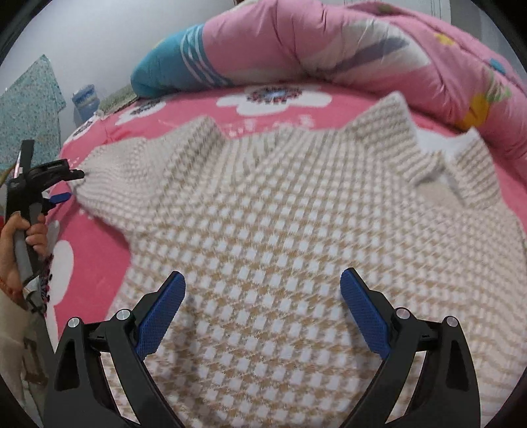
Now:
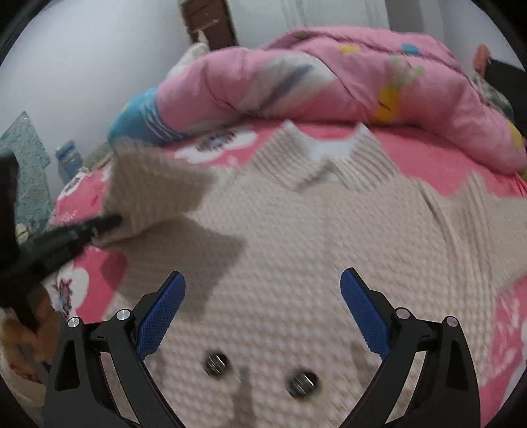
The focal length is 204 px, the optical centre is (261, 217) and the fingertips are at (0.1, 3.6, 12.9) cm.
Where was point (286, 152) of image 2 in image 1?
[394, 131]
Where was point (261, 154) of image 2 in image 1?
[364, 124]
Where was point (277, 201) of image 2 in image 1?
[395, 196]
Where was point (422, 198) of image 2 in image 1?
[518, 233]
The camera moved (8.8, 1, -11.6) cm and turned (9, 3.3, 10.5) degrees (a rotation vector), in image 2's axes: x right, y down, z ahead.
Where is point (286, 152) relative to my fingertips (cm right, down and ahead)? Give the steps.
In image 1: (394, 131)
Lens distortion: too large to triangulate
Estimated depth ~ 32.4 cm
Right of the camera ~ 4.1 cm
Down from the camera ~ -10.9 cm
From the fingertips = (right, down, depth) - fingertips = (4.1, -10.9, 32.4) - (0.1, 3.6, 12.9) = (4.0, -14.5, 19.5) cm
Between the fingers? no
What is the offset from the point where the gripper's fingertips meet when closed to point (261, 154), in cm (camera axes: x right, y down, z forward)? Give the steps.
In image 1: (364, 124)
Lens distortion: too large to triangulate
Estimated depth ~ 33.8 cm
Right of the camera ~ 0.0 cm
Down from the camera ~ -10.9 cm
From the fingertips = (right, down, depth) - fingertips = (0.0, -10.9, 33.8) - (0.1, 3.6, 12.9) = (-0.1, -14.5, 20.9) cm
Between the fingers? no
